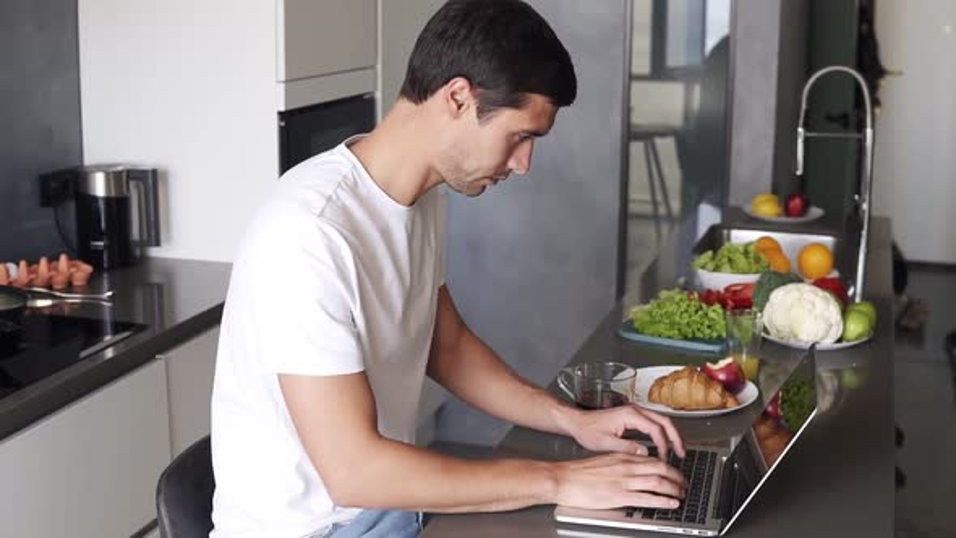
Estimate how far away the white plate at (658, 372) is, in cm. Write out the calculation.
Endpoints: (635, 386), (758, 397)
True size ≈ 20.2 cm
Size in pixels = √((758 − 635)² + (397 − 386)²) = 123 px
Focal length ≈ 1310 px
Depth = focal length × true size ÷ size in pixels = 1310 × 20.2 ÷ 123 = 215.1 cm
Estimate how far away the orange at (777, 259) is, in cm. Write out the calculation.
Endpoints: (759, 253), (790, 270)
True size ≈ 8.1 cm
Size in pixels = √((790 − 759)² + (270 − 253)²) = 35 px
Depth = focal length × true size ÷ size in pixels = 1310 × 8.1 ÷ 35 = 303.2 cm
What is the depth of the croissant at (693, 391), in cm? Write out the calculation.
Endpoints: (647, 394), (735, 394)
True size ≈ 13.8 cm
Size in pixels = 735 − 647 = 88 px
Depth = focal length × true size ÷ size in pixels = 1310 × 13.8 ÷ 88 = 205.4 cm
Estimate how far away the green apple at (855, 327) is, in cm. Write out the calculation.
Endpoints: (857, 309), (857, 341)
True size ≈ 6.0 cm
Size in pixels = 341 − 309 = 32 px
Depth = focal length × true size ÷ size in pixels = 1310 × 6.0 ÷ 32 = 245.6 cm
